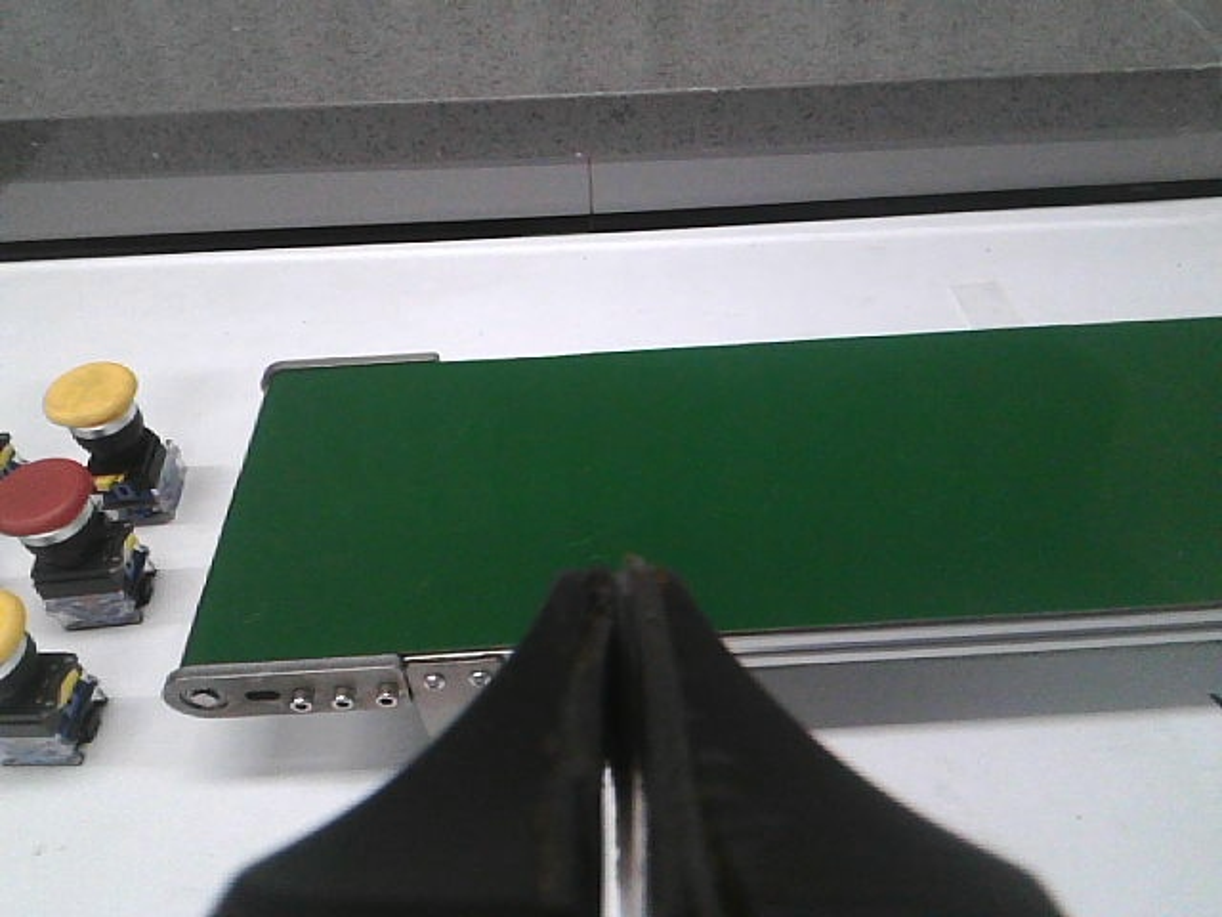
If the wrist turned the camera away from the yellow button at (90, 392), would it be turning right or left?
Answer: right
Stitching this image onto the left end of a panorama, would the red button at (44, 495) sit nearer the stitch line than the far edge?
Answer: no
